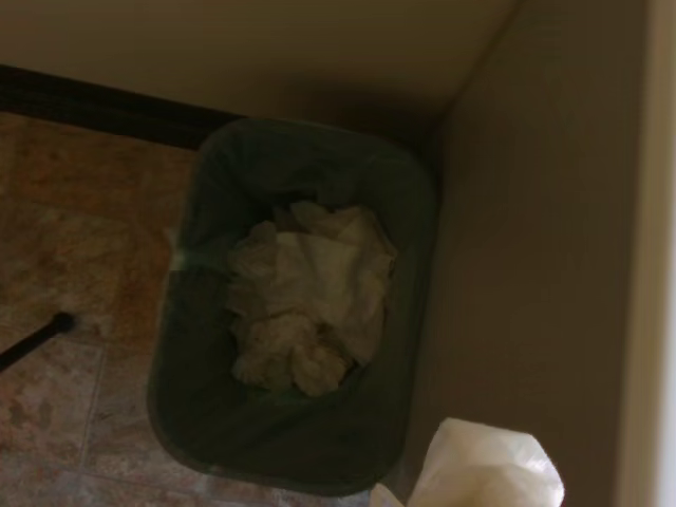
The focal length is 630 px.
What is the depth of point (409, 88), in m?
0.70
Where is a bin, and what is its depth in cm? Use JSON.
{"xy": [179, 421], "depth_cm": 68.4}
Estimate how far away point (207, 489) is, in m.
1.04
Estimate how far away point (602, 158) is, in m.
0.32
